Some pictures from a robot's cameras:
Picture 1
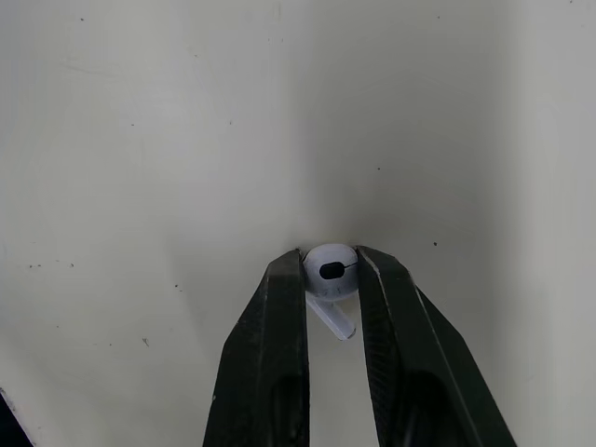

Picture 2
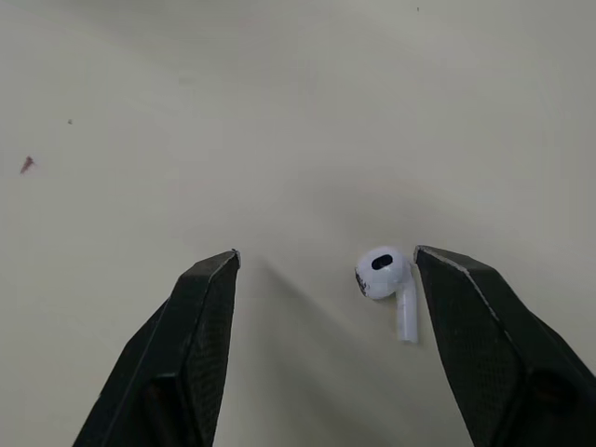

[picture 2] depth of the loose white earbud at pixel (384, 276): 108 millimeters.
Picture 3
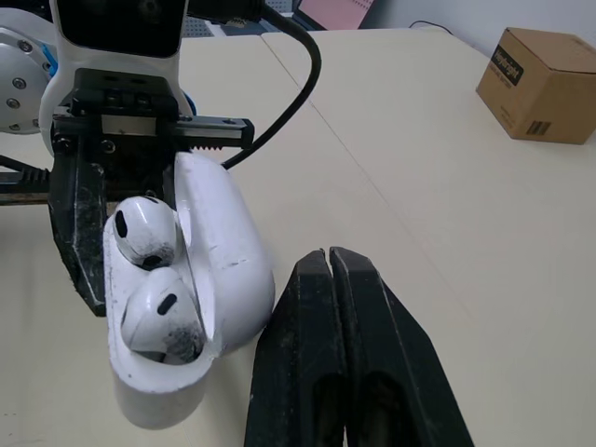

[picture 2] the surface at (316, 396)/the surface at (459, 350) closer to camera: The surface at (459, 350).
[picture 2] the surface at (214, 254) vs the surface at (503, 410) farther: The surface at (214, 254).
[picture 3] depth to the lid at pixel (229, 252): 72 millimeters.
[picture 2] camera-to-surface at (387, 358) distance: 104 millimeters.
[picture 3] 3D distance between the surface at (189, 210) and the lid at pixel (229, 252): 19 millimeters.
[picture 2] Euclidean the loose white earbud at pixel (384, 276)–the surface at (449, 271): 28 millimeters.
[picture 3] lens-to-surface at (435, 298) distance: 292 millimeters.
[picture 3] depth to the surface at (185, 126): 143 millimeters.
